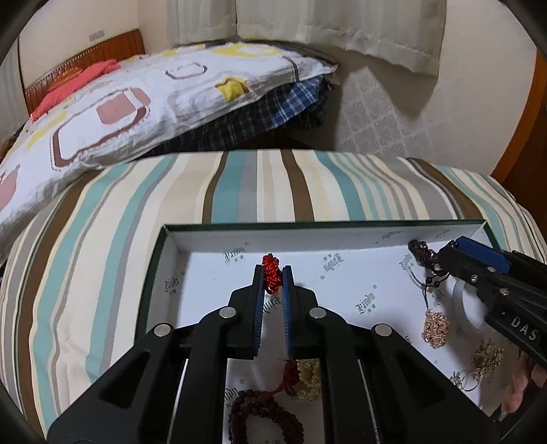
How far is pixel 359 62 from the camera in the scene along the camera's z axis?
555 millimetres

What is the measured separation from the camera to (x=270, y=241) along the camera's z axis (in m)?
0.153

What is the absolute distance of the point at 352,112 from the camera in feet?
2.381

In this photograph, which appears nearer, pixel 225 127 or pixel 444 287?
pixel 444 287

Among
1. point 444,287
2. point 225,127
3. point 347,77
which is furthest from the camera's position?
point 347,77

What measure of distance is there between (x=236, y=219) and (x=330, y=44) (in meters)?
0.718

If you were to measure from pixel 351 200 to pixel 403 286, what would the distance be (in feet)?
0.305

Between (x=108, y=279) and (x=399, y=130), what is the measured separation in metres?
0.880

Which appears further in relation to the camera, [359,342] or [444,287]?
[444,287]

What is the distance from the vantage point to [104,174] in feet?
0.805

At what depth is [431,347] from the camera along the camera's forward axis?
0.109 m

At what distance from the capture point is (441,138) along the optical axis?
526mm

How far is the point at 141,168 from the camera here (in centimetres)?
24.6

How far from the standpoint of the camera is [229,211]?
0.597 ft

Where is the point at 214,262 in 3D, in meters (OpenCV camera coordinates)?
(-0.046, 0.033, 0.155)

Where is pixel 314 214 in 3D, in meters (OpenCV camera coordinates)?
(0.035, -0.005, 0.182)

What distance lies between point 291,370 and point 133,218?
7.53 inches
